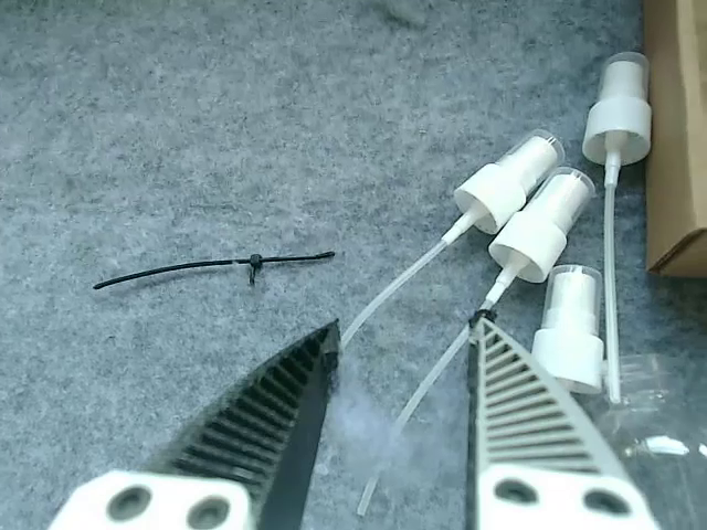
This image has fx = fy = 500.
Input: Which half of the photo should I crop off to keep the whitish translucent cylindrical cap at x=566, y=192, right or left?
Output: left
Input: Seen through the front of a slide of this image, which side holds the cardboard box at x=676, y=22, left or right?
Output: right
